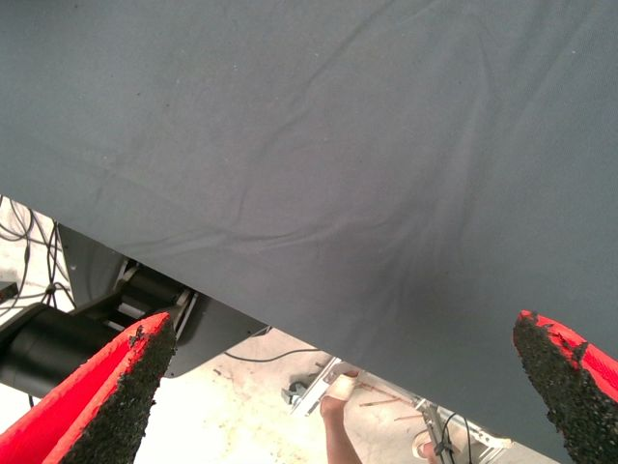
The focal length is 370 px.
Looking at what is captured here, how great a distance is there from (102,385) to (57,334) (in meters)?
0.593

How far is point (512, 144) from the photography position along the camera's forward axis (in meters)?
0.305

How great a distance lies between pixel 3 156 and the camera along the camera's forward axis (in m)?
0.315

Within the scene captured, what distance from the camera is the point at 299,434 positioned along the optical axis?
1.349 m

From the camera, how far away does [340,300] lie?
349 mm

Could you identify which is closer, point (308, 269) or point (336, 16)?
point (336, 16)

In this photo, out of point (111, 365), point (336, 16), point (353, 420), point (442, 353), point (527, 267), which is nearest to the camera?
point (111, 365)

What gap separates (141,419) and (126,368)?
1.5 centimetres

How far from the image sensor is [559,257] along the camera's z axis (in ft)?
1.092

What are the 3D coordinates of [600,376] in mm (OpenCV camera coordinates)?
(55, 29, 71)

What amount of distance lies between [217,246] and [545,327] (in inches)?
11.35

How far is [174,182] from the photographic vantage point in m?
0.321

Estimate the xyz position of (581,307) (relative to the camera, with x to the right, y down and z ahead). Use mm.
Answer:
(252, 76, 346)

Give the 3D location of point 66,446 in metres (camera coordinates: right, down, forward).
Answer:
(-0.041, 0.036, 0.061)

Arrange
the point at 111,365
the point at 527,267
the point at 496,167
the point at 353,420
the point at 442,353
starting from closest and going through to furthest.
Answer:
the point at 111,365, the point at 496,167, the point at 527,267, the point at 442,353, the point at 353,420

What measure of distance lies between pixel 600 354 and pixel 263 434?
1.504 meters

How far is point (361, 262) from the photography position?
0.339 meters

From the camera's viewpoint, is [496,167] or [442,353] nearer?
[496,167]

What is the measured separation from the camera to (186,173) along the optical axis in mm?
319

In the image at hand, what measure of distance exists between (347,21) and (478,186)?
17.2 cm

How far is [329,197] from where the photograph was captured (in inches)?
12.78

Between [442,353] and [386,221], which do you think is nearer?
[386,221]
